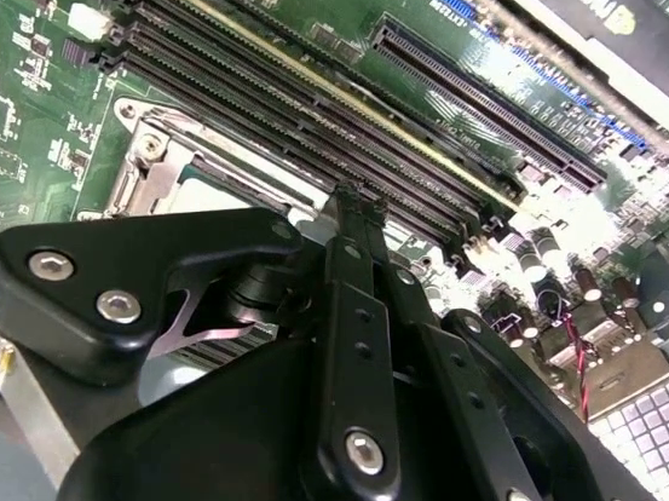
Which is the closer of the two, pixel (642, 173) or pixel (512, 316)?
(A) pixel (642, 173)
(B) pixel (512, 316)

(A)

Which of these is closer to the viewer: pixel (324, 35) or pixel (425, 167)?
(A) pixel (425, 167)
(B) pixel (324, 35)

(B)

Is pixel (283, 410) or pixel (192, 318) the nearer one?
(A) pixel (283, 410)
(B) pixel (192, 318)

(A)

Is pixel (326, 243) in excess of 8 cm from the lens?
(A) Yes
(B) No

(A)

Judging from the image, how far is pixel (425, 167) from pixel (326, 243)?
(A) 6.0 cm
(B) 3.8 cm

(A)

